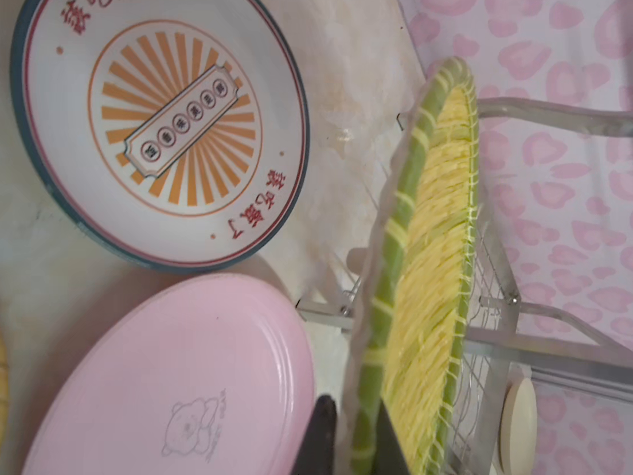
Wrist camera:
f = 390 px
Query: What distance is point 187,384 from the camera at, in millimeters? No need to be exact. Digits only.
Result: 285
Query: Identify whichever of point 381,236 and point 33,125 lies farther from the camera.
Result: point 33,125
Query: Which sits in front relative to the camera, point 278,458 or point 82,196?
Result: point 82,196
